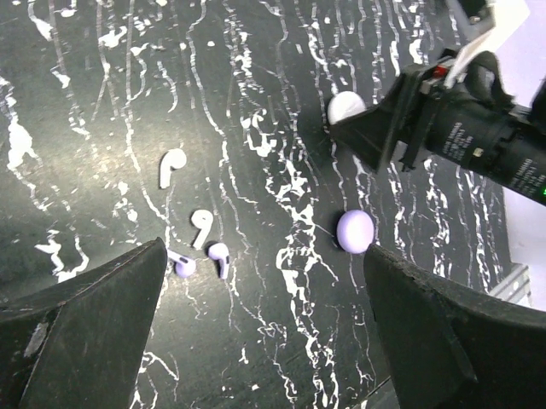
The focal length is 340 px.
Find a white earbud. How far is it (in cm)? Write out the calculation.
Pixel: (175, 159)
Edge pixels: (159, 179), (181, 150)
Size in the image = sqrt((181 - 159)**2 + (179 - 150)**2) = 36 px
Real size ~ 2.9 cm
Distance = focal length * real size / size in the image = 340 * 2.9 / 36 = 27.4 cm
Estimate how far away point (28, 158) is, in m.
0.216
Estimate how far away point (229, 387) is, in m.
0.299
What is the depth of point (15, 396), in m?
0.064
